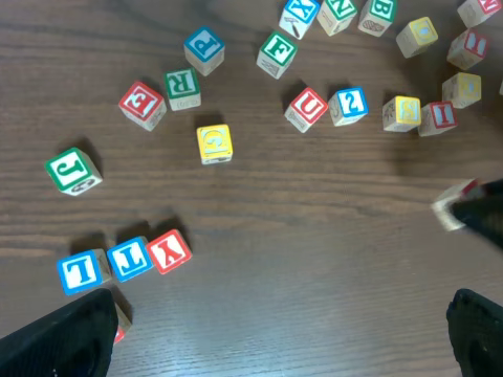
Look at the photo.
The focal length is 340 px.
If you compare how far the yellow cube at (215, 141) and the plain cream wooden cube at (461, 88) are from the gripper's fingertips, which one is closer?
The yellow cube
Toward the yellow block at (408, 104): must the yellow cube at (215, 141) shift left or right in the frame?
Right
